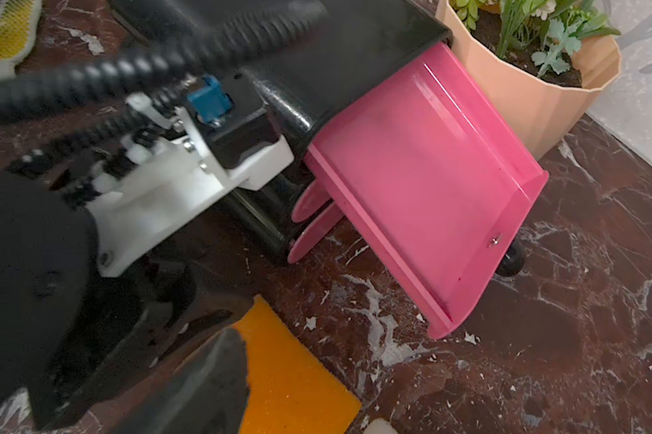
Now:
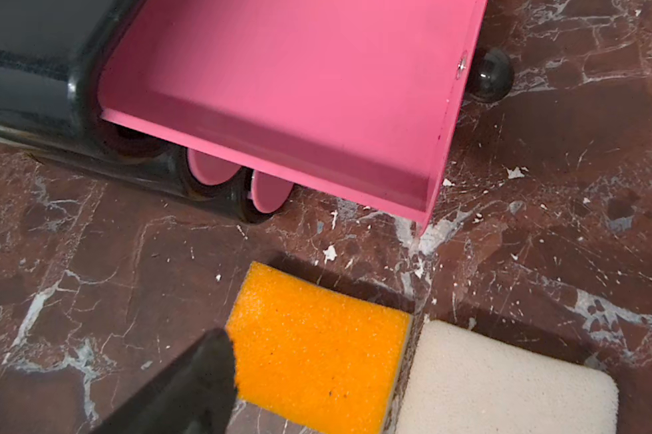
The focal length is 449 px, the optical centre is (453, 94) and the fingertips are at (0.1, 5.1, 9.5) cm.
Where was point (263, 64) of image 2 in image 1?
[387, 167]
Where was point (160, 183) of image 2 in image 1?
[267, 198]
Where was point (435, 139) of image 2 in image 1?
[456, 279]
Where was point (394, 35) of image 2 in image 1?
[462, 197]
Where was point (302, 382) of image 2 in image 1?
[259, 417]
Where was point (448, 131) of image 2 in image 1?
[475, 281]
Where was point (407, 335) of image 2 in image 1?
[349, 425]
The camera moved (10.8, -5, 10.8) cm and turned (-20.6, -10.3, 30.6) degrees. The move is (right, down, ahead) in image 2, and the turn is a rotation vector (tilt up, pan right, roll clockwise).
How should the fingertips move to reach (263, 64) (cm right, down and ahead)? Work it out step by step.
Same point in image 1: (387, 167)
Lens distortion: small
Without the rotation = (387, 167) rotated by (20.6, 10.3, -30.6) degrees = (469, 13)
Parallax in x = 469 - 263 = 206 px
Pixels from centre = 469 - 453 = 16 px
Depth = (focal length * move right - pixels from centre * move ahead) / parallax = (449 * 10.8 - 16 * 10.8) / 206 = (4849.2 - 172.8) / 206 = 4676.4 / 206 = 22.7 cm
Right of the camera = (x - centre x) * depth / focal length = (263 - 453) * 22.7 / 449 = -9.6 cm
Down from the camera = (y - centre y) * depth / focal length = (64 - 94) * 22.7 / 449 = -1.5 cm
From the fingertips = (right, down, depth) - fingertips = (-9.6, -1.5, 22.7) - (0.1, 5.1, 9.5) = (-9.7, -6.6, 13.2) cm
Is that point where the fingertips would close? no
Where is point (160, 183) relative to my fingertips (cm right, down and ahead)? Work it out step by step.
Same point in image 1: (267, 198)
Lens distortion: small
Without the rotation = (267, 198) rotated by (20.6, 10.3, -30.6) degrees = (390, 93)
Parallax in x = 390 - 160 = 230 px
Pixels from centre = 390 - 453 = -63 px
Depth = (focal length * move right - pixels from centre * move ahead) / parallax = (449 * 10.8 - (-63) * 10.8) / 230 = (4849.2 - (-680.4)) / 230 = 5529.6 / 230 = 24.0 cm
Right of the camera: about -15.7 cm
Down from the camera: about 4.4 cm
From the fingertips = (right, down, depth) - fingertips = (-15.7, 4.4, 24.0) - (0.1, 5.1, 9.5) = (-15.8, -0.7, 14.5) cm
Is that point where the fingertips would close? no
